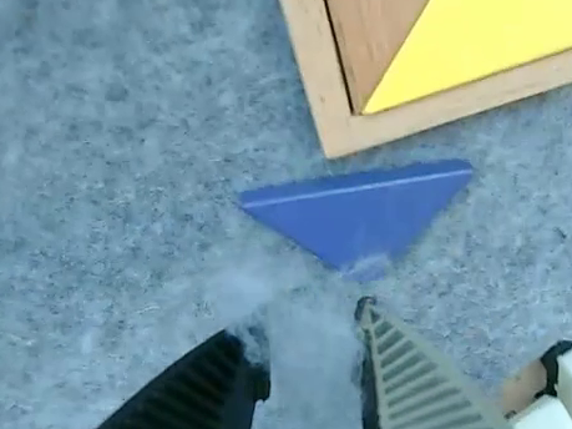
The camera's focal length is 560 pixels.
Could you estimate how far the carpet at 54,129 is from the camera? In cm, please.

14.6 centimetres

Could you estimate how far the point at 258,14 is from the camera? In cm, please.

13.8 centimetres

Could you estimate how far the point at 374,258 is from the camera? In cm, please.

16.5 centimetres

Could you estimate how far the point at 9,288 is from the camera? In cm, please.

16.6 centimetres

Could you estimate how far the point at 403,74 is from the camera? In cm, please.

13.9 centimetres

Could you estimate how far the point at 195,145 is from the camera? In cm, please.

15.2 centimetres

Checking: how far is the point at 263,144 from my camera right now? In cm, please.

15.3 centimetres

